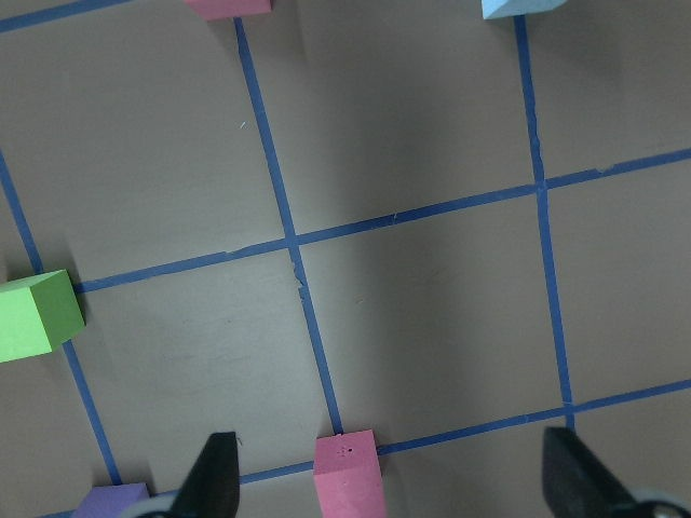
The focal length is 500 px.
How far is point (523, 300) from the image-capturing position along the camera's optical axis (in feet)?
1.620

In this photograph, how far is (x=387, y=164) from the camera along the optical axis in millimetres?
461

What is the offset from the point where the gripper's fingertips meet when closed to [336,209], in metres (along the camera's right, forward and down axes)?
(-0.024, 0.309, -0.105)

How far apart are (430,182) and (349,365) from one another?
19.7 centimetres

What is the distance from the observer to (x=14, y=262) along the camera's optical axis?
18.57 inches

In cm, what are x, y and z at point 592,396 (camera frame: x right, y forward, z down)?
(25.3, 51.9, 14.1)

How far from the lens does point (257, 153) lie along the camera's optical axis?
45.6cm

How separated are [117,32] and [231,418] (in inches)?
14.81

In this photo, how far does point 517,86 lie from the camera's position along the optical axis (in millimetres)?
449

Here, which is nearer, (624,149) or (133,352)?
(624,149)

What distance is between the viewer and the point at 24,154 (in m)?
0.450

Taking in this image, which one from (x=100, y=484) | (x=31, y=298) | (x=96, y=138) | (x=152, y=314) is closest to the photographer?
(x=31, y=298)

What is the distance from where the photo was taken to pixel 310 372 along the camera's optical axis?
0.505m

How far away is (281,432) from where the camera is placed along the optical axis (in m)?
0.519

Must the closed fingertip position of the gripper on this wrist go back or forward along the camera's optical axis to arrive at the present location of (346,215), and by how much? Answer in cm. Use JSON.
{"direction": "forward", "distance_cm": 31.0}

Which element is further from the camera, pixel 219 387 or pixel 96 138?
pixel 219 387

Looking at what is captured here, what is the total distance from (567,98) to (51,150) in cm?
46.8

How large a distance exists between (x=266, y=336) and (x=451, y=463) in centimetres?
24.0

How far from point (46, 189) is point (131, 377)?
19.6cm

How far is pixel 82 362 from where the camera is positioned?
0.496m

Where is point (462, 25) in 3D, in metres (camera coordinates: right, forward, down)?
(0.100, 0.436, -0.206)

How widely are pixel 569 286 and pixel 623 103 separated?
0.176 metres

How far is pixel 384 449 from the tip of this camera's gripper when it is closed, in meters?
0.393

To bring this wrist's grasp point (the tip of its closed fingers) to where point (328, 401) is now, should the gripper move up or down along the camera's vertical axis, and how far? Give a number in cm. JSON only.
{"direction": "down", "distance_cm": 8.7}

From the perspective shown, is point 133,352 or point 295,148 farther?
point 133,352

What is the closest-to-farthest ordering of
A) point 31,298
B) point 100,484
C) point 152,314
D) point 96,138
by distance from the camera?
point 31,298 < point 96,138 < point 152,314 < point 100,484

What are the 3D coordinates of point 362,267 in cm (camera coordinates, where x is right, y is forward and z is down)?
(1.3, 48.2, 0.6)
